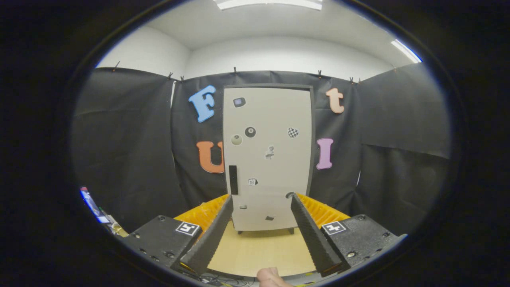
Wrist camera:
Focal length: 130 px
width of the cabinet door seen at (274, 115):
36.3 centimeters.
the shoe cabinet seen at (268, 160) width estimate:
36.2 centimeters.
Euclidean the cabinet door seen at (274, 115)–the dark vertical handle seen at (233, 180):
34.3 centimeters.
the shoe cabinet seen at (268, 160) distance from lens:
50.4 centimeters.
